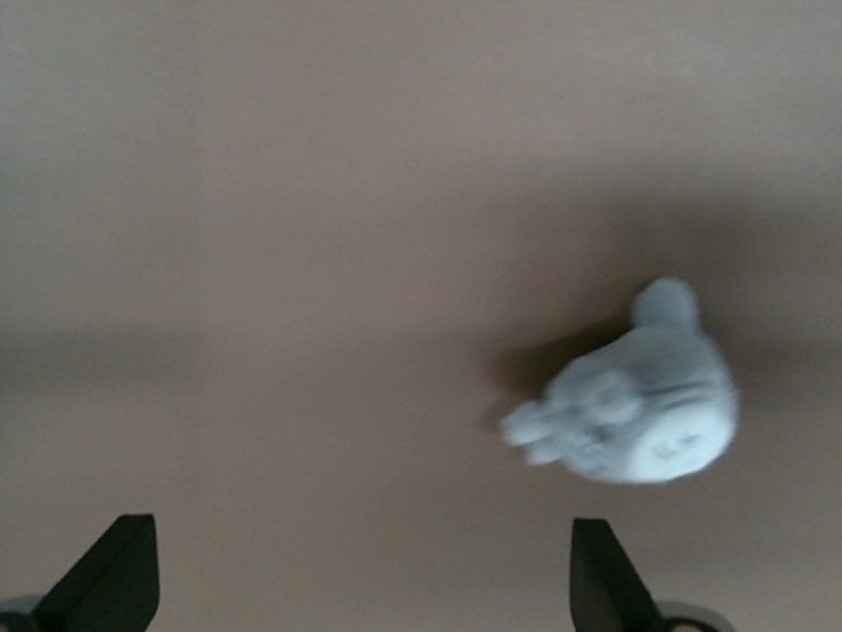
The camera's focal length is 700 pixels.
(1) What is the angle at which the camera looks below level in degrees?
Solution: 72°
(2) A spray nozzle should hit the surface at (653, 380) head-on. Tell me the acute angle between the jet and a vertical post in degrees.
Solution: 56°
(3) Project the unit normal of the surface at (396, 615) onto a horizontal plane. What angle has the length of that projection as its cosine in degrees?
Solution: 90°
